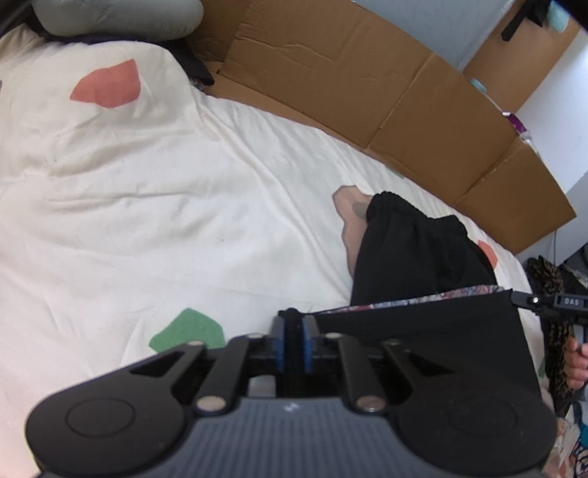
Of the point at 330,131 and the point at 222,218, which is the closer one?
the point at 222,218

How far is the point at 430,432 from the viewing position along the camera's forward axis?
43 mm

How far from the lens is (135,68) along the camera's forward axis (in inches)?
7.26

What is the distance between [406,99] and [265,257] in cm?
36.6

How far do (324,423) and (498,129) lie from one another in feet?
1.677

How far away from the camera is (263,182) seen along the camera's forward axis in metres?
0.235

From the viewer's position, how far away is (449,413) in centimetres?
4.8

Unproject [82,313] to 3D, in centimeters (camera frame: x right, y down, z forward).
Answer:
(-11.9, 3.0, 12.0)

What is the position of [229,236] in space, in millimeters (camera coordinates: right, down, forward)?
(-45, -17, 194)

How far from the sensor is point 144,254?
0.158 metres

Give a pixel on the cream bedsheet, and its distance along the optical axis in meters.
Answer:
[147, 221], 0.169 meters

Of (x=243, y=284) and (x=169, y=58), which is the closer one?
(x=243, y=284)

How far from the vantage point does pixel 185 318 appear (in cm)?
15.1

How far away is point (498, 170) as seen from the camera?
0.362 meters

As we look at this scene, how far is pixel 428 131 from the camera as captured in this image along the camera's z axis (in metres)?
0.381

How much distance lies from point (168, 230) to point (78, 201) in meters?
0.075

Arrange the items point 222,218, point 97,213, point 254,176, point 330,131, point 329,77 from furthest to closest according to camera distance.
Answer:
point 330,131
point 329,77
point 254,176
point 222,218
point 97,213

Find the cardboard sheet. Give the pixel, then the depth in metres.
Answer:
(368, 92), 0.369 metres

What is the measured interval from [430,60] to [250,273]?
0.416m
